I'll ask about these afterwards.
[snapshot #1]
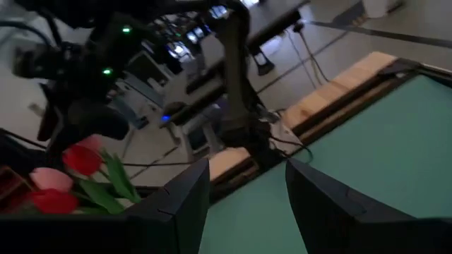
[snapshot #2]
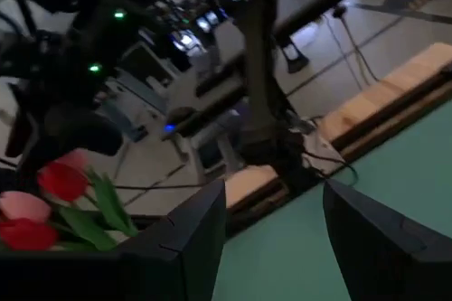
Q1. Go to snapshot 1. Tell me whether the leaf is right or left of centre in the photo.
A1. left

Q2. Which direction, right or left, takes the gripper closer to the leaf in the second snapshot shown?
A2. left

